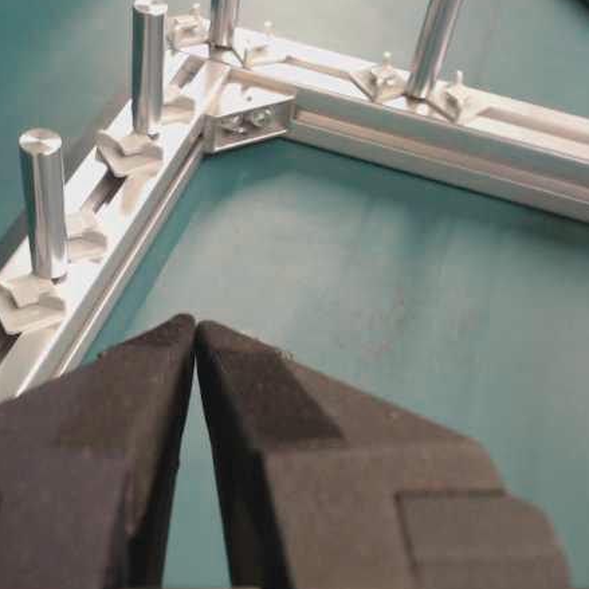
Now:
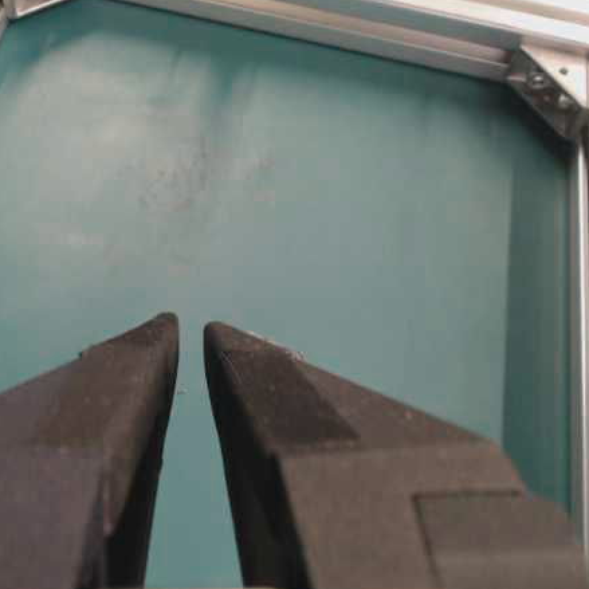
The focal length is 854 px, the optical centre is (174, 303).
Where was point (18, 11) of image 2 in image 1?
[215, 146]
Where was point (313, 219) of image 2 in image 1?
[521, 378]
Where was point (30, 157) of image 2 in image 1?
[221, 285]
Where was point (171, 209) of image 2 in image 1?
[367, 352]
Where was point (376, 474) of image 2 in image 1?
on the gripper
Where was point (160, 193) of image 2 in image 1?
[356, 335]
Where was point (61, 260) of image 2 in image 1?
hidden
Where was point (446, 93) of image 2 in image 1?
out of view
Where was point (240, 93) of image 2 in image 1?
[437, 244]
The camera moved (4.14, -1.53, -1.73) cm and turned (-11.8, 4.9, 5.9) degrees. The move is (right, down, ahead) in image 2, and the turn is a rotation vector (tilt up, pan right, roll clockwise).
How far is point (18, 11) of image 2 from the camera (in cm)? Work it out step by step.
Same point in image 1: (215, 146)
Lens distortion: small
Corrected for the turn = (215, 146) rotated by (11.8, -4.9, -5.9) degrees = (115, -45)
Shift in x = 115 - 18 = 97 px
Pixels from centre = 115 - 174 = -59 px
Depth = (focal length * move right - pixels from centre * move ahead) / shift = (854 * 4.14 - (-59) * (-1.73)) / 97 = (3535.56 - 102.07) / 97 = 3433.49 / 97 = 35.4 cm
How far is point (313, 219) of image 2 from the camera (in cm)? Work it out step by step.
Same point in image 1: (521, 378)
Lens distortion: small
Corrected for the turn = (521, 378) rotated by (11.8, -4.9, -5.9) degrees = (437, 170)
Shift in x = 437 - 313 = 124 px
Pixels from centre = 437 - 174 = 263 px
Depth = (focal length * move right - pixels from centre * move ahead) / shift = (854 * 4.14 - 263 * (-1.73)) / 124 = (3535.56 - (-454.99)) / 124 = 3990.55 / 124 = 32.2 cm
